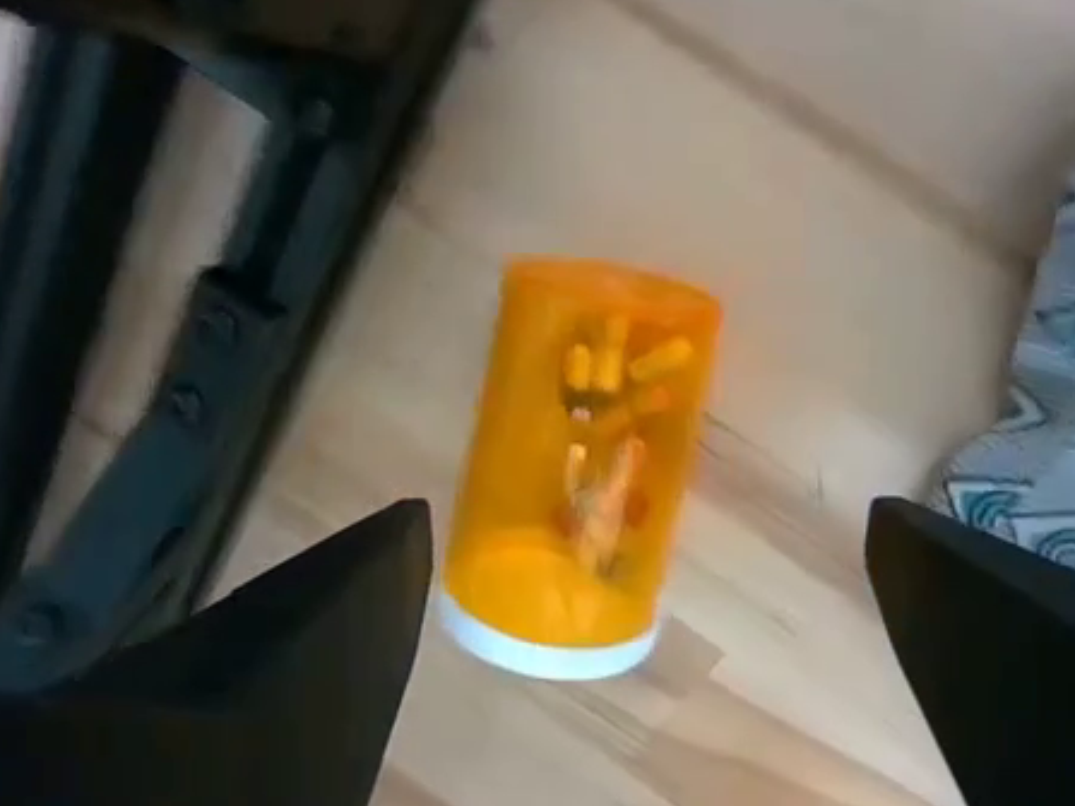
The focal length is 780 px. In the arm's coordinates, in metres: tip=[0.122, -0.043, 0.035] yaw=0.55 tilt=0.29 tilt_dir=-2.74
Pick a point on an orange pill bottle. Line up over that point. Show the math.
Orange pill bottle: pixel (571, 489)
Going straight down, the gripper lands at: (686, 450)
Gap right in the image: about -0.017 m
Gap up in the image: about -0.003 m
Image right, in the arm's axes = (cos(yaw), sin(yaw)) = (cos(0.55), sin(0.55)) = (0.853, 0.523)
Image up, in the arm's axes = (-sin(yaw), cos(yaw)) = (-0.523, 0.853)
Move = gap right * image right + gap up * image up = -0.017 * (0.853, 0.523) + (-0.003) * (-0.523, 0.853) = (-0.013, -0.011) m
New position = tip + move = (0.122, -0.043) + (-0.013, -0.011) = (0.109, -0.054) m
Distance to move = sqrt((-0.013)^2 + (-0.011)^2) = 0.017 m
Lined up to begin with (within 0.02 m)? 0.017 < 0.02, so yes
